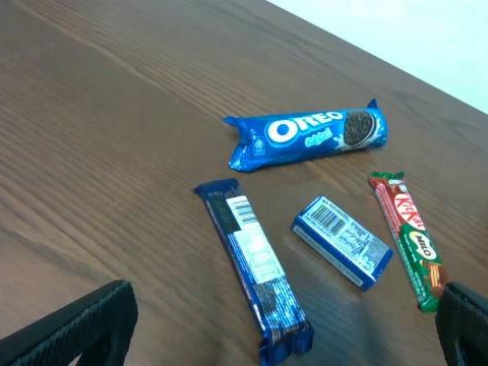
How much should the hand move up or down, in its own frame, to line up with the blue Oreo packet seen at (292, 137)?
down 2.2 cm
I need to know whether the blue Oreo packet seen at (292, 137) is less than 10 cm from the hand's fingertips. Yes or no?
no
